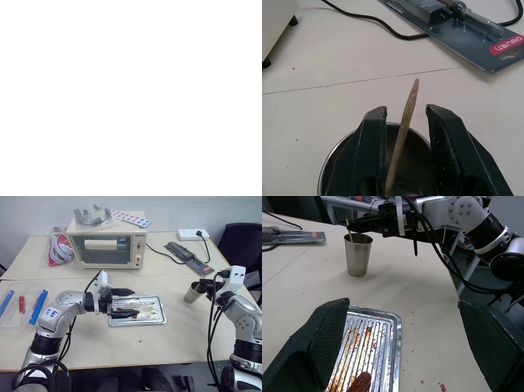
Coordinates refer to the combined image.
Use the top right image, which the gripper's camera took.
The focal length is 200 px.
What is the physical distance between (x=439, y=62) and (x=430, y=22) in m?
0.078

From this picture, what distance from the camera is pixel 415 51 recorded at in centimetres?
29.2

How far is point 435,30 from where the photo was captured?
1.004ft

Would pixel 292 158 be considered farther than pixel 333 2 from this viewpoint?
No

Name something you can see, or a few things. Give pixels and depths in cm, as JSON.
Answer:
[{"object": "wooden skewer", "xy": [410, 105], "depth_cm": 11.4}]

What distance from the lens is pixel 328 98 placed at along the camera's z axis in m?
0.252

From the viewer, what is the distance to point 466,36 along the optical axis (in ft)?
0.924

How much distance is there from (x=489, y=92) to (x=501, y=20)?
154 mm

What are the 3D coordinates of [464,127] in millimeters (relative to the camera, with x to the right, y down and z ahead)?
(25, 11, 72)

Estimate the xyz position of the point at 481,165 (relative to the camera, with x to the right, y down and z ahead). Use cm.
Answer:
(2.6, 2.0, 6.0)

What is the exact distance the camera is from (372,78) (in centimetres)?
26.5

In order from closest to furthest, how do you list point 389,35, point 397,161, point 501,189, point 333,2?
point 501,189 → point 397,161 → point 389,35 → point 333,2

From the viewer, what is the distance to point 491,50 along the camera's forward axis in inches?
9.85

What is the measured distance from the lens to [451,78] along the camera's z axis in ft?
0.811

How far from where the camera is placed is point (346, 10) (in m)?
0.399

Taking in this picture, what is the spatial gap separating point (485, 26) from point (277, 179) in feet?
1.014

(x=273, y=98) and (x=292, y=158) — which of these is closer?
(x=292, y=158)

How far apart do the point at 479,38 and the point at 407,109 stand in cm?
21.3
